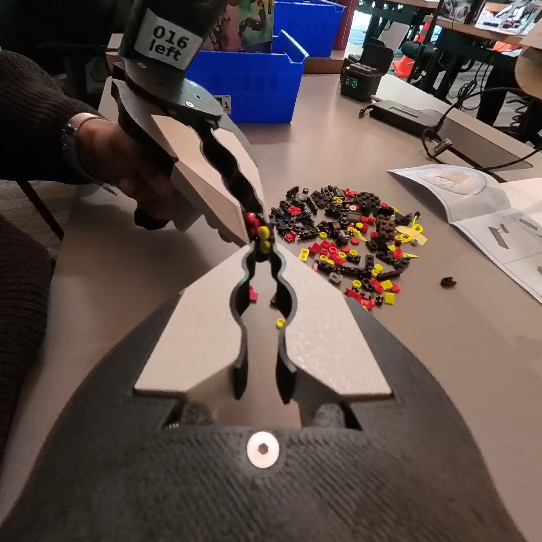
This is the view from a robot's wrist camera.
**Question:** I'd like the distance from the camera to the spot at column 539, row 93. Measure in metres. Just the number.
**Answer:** 0.287

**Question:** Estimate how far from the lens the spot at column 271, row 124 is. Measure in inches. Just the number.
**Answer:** 18.9

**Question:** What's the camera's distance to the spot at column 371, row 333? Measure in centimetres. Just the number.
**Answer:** 8.1

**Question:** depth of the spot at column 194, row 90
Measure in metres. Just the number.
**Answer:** 0.202

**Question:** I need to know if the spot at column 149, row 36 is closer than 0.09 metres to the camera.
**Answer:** No.

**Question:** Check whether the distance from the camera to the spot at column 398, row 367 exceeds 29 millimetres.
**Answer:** Yes.

